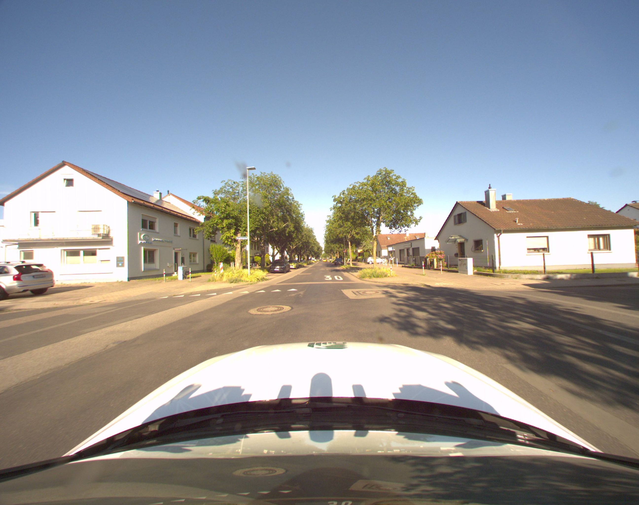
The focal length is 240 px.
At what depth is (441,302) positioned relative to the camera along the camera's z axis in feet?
24.6

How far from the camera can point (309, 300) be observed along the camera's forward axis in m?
8.44

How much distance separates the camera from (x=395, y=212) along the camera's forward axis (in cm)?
1829

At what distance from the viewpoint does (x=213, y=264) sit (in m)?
32.5

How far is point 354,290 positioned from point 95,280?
19664 millimetres

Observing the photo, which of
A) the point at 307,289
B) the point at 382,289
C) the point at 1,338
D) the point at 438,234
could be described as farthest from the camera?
the point at 438,234

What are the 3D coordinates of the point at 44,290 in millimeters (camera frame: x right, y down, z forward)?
(-15464, 2125, 13233)

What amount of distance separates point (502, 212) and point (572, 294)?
13.6 m

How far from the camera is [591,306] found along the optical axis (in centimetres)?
626

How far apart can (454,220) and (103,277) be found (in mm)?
29754

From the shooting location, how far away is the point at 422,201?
16.4m

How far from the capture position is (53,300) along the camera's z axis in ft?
36.4

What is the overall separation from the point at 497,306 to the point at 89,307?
1407 cm

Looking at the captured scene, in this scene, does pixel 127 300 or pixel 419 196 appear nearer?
pixel 127 300

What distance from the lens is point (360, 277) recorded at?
18050mm

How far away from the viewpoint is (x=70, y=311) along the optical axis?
8.44 meters

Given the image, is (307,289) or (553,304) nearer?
(553,304)

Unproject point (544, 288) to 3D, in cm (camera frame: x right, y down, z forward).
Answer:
(913, 154, 988)

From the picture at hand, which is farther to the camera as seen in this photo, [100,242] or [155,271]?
[155,271]

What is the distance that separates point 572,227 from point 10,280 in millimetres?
33929

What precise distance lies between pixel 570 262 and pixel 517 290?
12505 mm

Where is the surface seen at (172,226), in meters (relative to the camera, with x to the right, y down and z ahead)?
(-15.17, -2.37, 23.91)

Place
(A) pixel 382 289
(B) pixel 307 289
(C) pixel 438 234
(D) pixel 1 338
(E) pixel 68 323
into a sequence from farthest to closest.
(C) pixel 438 234 > (B) pixel 307 289 > (A) pixel 382 289 > (E) pixel 68 323 > (D) pixel 1 338
